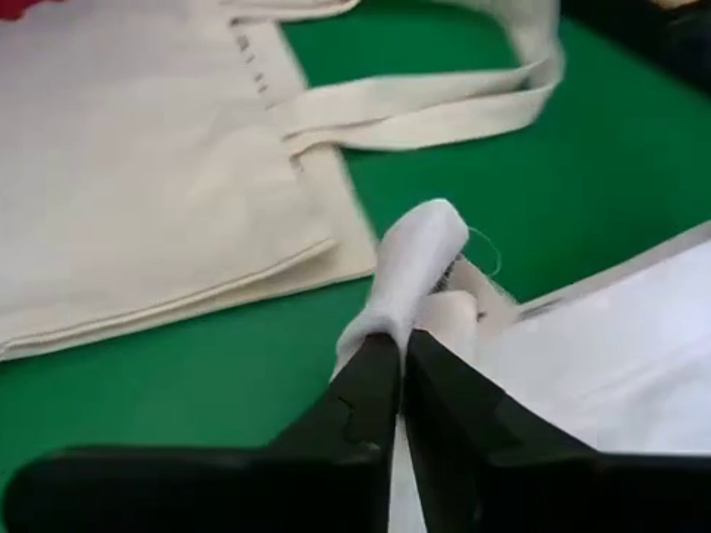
**Question:** What's the distance from my viewpoint to the spot at pixel x=419, y=49? Use centimetres.
**Answer:** 35 cm

**Question:** Can you see whether the spot at pixel x=328, y=345 or the spot at pixel x=421, y=351 is farther from the camera?
**Answer:** the spot at pixel x=328, y=345

**Question:** Depth comparison between the spot at pixel x=128, y=162 and the spot at pixel x=73, y=296: which is farther?
**Answer:** the spot at pixel x=128, y=162

**Question:** Can you see whether the spot at pixel x=225, y=336 or the spot at pixel x=356, y=163 is farther from the camera?
**Answer:** the spot at pixel x=356, y=163

**Question:** Now find how far the spot at pixel x=225, y=336 is from the spot at pixel x=421, y=351. Use centimetres.
**Answer:** 14 cm

**Question:** what's the real distance the spot at pixel x=356, y=163 to the spot at pixel x=328, y=345
Use centimetres.
**Answer:** 11 cm

